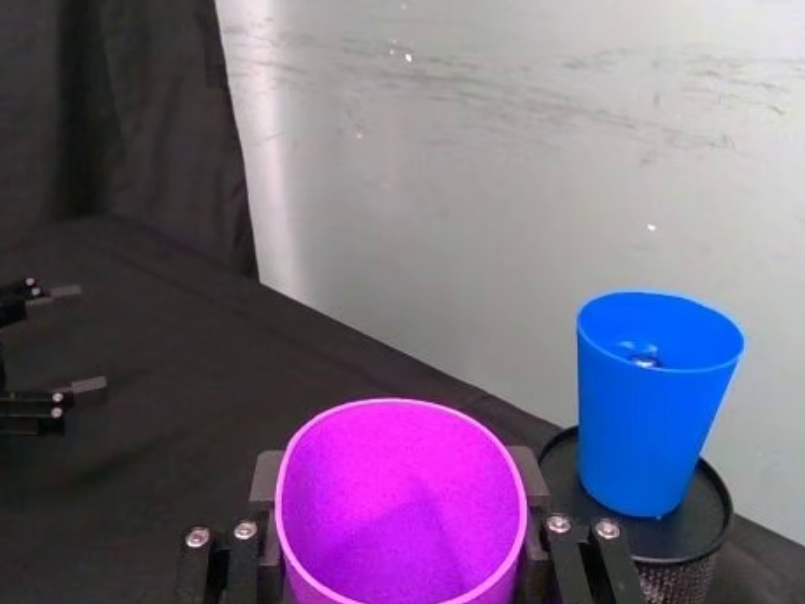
Query: How long is the blue cup seen at (x=651, y=393) from one end to the other, in cm? Just the number.
Result: 9.7
